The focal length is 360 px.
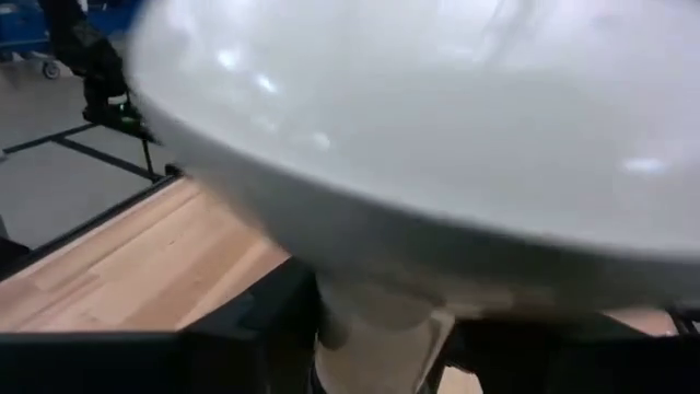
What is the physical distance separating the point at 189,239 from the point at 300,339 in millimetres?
433

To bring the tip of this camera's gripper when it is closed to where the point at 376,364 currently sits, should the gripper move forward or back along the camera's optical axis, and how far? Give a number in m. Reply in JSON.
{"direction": "back", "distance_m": 0.029}

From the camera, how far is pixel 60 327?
1.086ft

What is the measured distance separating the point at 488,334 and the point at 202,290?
382 millimetres

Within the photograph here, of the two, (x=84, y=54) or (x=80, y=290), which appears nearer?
(x=80, y=290)

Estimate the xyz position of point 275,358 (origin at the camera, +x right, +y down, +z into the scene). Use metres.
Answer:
(-0.014, 0.028, 0.062)

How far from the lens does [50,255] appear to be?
402 millimetres

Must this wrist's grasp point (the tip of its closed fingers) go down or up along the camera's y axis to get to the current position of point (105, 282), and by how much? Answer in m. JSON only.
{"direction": "down", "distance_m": 0.075}

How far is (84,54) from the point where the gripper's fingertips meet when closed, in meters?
0.72

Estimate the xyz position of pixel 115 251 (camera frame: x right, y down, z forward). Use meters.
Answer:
(-0.289, 0.065, 0.422)

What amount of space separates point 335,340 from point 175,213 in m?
0.48

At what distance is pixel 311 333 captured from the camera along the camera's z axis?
8.5 cm

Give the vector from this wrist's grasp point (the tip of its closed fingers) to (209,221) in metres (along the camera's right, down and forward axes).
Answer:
(-0.214, 0.015, 0.385)

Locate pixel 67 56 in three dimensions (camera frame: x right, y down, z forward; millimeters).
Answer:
(-484, -239, 587)

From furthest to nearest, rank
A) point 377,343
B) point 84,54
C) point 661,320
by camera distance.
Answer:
point 84,54, point 661,320, point 377,343

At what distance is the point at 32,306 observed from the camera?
1.129ft

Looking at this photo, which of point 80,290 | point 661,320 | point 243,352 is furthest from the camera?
point 661,320

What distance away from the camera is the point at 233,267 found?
1.413 feet

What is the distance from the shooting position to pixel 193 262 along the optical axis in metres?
0.43

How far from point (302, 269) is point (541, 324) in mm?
51

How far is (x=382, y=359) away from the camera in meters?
0.08

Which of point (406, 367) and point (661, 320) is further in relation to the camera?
point (661, 320)

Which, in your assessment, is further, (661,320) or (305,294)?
(661,320)

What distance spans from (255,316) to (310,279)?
2.2cm

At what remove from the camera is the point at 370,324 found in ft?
0.24

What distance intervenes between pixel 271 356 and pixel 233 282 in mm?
380

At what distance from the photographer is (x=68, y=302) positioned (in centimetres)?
35.5
